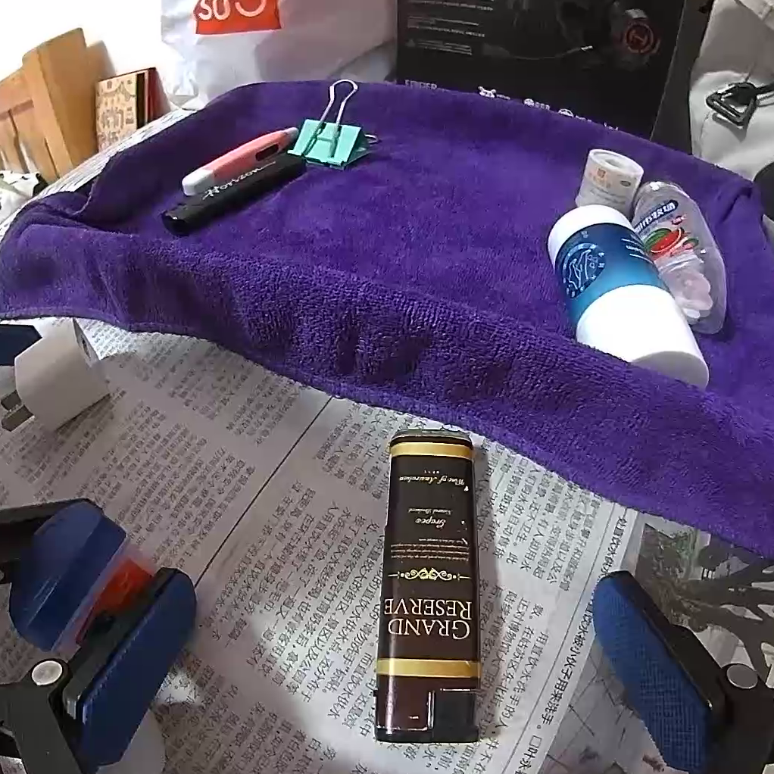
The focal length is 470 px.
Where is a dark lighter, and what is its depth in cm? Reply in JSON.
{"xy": [428, 592], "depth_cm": 10.1}
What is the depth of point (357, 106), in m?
0.244
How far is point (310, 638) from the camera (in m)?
0.104
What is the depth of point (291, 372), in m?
0.145
